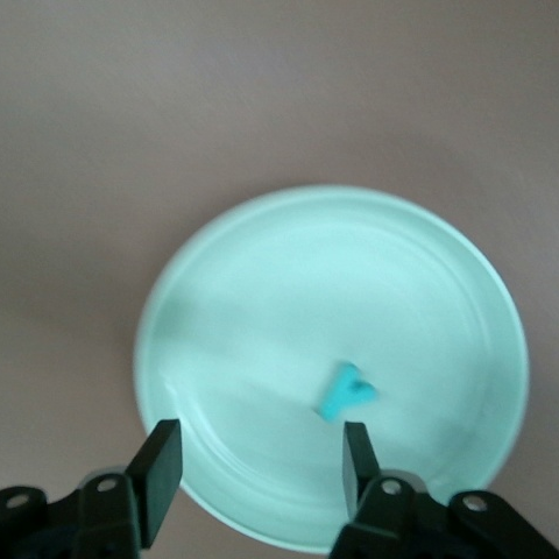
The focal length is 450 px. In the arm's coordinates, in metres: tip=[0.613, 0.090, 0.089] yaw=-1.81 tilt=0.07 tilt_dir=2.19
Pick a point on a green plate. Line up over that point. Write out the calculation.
Green plate: at (310, 280)
Going straight down, the gripper lands at: (280, 362)
Offset right in the image ≈ 0.017 m
Offset up in the image ≈ 0.046 m
Image right, in the arm's axes = (cos(yaw), sin(yaw)) = (cos(-1.81), sin(-1.81)) = (-0.237, -0.972)
Image up, in the arm's axes = (-sin(yaw), cos(yaw)) = (0.972, -0.237)
Move = offset right × image right + offset up × image up = 0.017 × (-0.237, -0.972) + 0.046 × (0.972, -0.237) = (0.041, -0.027) m
New position = tip + move = (0.613, 0.090) + (0.041, -0.027) = (0.654, 0.063) m
Length of the move = √(0.041² + (-0.027)²) = 0.049 m
Lined up before moving (within 0.02 m)? 0.049 ≥ 0.02, so no
